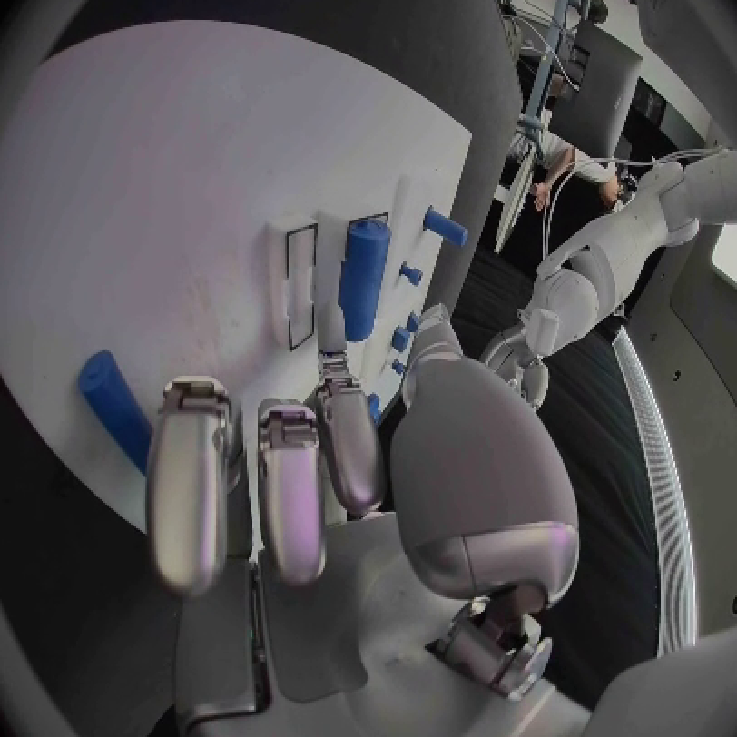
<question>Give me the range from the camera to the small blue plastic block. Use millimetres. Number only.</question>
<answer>126</answer>
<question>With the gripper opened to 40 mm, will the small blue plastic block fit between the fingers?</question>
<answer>yep</answer>
